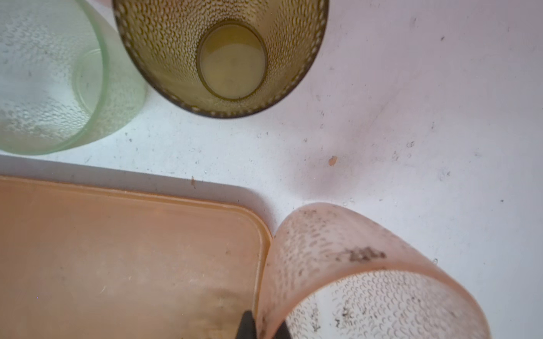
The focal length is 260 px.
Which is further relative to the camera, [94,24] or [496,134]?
[496,134]

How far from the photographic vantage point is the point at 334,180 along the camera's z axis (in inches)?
8.16

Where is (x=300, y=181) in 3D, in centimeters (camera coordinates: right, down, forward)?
(2.2, 0.9, 20.4)

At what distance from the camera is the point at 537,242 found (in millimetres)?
236

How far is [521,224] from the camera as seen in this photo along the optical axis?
232 mm

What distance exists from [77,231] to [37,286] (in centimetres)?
5.5

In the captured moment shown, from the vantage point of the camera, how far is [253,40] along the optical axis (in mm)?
182

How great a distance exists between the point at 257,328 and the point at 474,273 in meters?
0.242

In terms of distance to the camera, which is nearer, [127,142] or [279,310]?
[279,310]

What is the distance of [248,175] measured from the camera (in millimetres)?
199

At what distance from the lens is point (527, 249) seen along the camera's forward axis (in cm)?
23.7

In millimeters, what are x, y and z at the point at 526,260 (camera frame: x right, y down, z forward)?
(224, 76, 238)

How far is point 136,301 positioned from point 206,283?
5.9 centimetres

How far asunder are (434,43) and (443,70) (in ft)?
0.066

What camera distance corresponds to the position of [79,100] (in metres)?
0.176

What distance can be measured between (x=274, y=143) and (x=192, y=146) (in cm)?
6.1

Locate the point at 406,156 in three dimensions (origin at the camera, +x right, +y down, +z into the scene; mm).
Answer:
(106, -9, 211)

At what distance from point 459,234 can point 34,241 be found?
0.341m

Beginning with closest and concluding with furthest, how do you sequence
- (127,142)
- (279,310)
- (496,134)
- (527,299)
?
(279,310) < (127,142) < (496,134) < (527,299)

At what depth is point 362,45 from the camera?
0.194 m

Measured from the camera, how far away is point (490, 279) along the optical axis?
0.238m

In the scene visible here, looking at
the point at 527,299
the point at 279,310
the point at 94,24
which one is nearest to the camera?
the point at 279,310

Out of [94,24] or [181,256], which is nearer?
[94,24]
